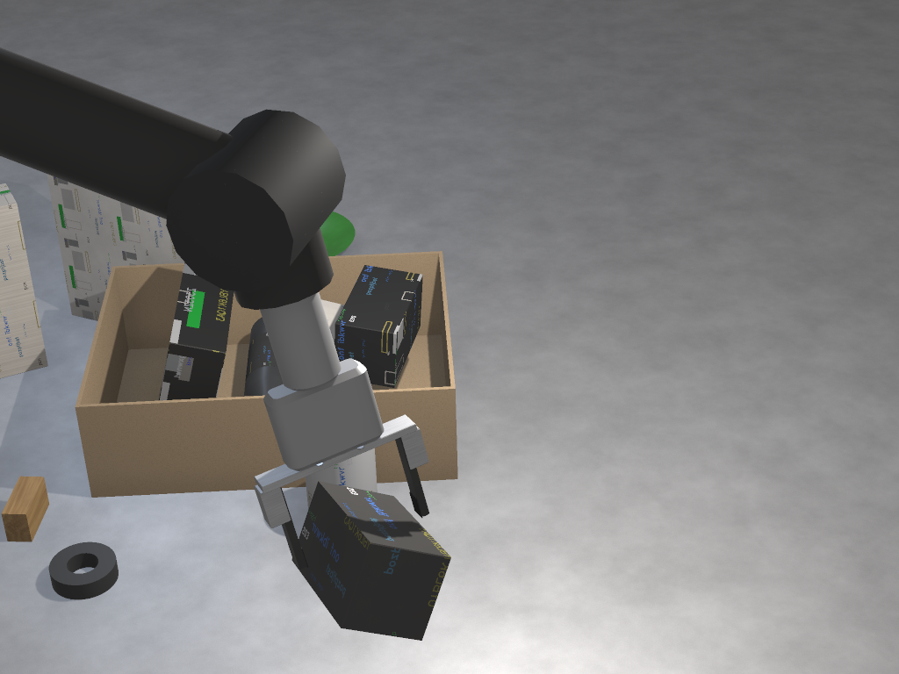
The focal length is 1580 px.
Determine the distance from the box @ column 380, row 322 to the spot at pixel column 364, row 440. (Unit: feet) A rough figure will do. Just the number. 2
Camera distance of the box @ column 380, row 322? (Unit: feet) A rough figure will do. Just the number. 6
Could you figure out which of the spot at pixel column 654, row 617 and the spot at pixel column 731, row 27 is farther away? spot at pixel column 731, row 27
